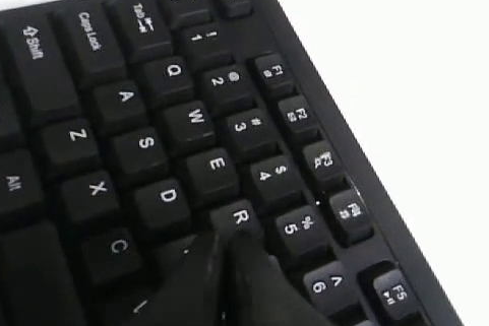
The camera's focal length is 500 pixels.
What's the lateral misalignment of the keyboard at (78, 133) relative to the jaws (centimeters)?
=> Estimate: 4.5 centimeters left.
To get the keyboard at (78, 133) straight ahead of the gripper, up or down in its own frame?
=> Move the gripper up.
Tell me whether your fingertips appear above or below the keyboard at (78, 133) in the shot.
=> The fingertips appear below the keyboard at (78, 133) in the shot.
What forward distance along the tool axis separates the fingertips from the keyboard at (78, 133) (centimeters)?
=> Close to 4.9 centimeters.
